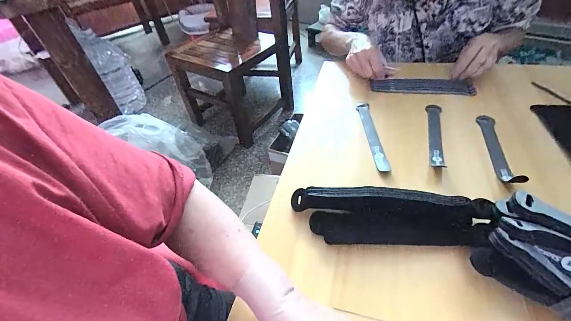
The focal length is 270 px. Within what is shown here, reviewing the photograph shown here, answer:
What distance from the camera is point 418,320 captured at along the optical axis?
0.28m

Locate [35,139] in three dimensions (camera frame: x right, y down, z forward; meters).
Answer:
(-0.152, -0.013, 0.165)

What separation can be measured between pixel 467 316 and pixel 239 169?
3.433 ft

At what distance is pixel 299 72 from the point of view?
75.32 inches

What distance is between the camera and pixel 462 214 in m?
0.32

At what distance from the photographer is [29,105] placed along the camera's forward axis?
175 millimetres

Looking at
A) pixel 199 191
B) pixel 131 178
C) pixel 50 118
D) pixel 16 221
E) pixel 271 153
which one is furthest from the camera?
pixel 271 153

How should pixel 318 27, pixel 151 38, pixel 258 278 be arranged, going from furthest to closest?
pixel 151 38, pixel 318 27, pixel 258 278

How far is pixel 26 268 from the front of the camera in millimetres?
144

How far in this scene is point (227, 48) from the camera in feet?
4.01

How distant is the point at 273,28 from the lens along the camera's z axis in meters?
1.42

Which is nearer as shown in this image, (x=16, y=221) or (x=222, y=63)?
(x=16, y=221)

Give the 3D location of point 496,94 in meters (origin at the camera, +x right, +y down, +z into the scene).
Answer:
(0.414, -0.130, 0.536)

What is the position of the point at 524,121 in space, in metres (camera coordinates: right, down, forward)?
(0.453, -0.075, 0.516)

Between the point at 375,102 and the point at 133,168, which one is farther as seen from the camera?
the point at 375,102

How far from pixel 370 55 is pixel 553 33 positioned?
117.7 centimetres

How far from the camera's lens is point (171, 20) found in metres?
2.20

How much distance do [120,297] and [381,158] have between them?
0.40 meters

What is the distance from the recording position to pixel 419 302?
0.29 meters

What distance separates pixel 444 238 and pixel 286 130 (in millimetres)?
872

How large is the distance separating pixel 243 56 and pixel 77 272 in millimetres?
1187

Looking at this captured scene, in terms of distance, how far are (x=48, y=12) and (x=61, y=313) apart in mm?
1398

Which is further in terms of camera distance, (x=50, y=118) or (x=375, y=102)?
(x=375, y=102)
